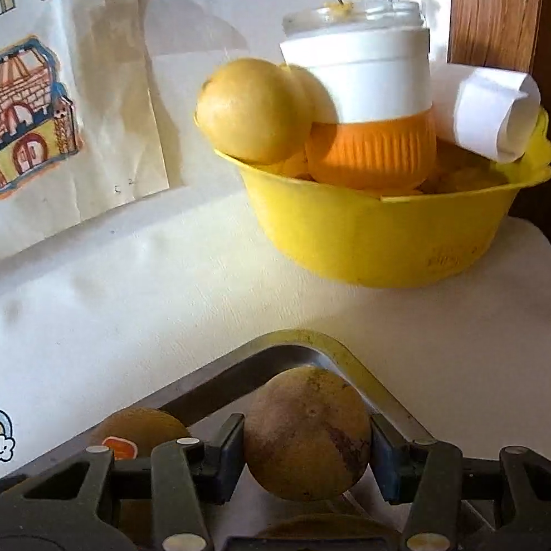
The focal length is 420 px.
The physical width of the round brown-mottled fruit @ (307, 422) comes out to 0.038 meters.
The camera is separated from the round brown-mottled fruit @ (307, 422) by 0.117 meters.
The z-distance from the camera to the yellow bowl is 0.203 meters.
